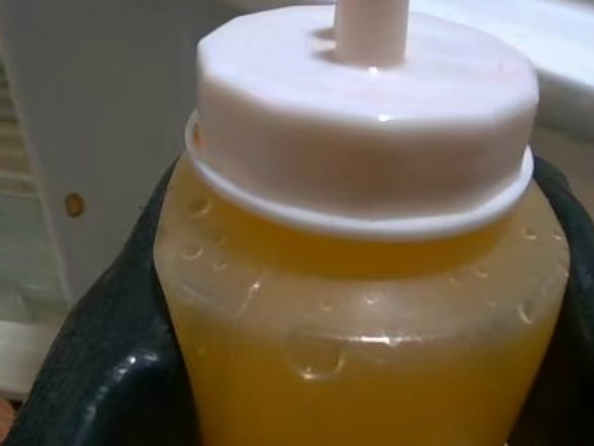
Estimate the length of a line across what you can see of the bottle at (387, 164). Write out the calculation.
Actual size ≈ 4.1 cm
Endpoints: (165, 204), (527, 139)
Apparent size = √((527 - 165)² + (204 - 139)²) = 368 px
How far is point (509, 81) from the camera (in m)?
0.061
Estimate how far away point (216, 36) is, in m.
0.068
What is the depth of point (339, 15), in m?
0.063
